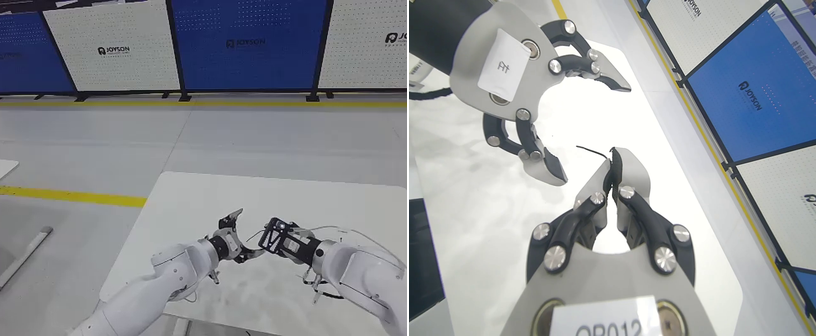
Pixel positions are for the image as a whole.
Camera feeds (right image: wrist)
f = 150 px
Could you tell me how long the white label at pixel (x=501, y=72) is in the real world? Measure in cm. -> 3.9
